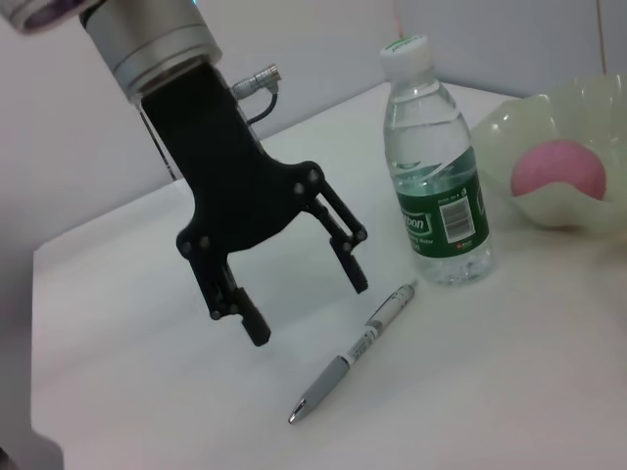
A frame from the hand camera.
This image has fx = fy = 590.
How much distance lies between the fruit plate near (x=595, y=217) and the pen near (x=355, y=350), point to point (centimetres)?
19.2

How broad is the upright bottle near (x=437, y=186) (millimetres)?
59

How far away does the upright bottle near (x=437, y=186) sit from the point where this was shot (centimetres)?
40.6

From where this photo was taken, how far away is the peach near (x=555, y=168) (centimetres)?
44.5

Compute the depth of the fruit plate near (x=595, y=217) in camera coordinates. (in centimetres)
42.0

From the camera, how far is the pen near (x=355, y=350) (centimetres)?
41.1

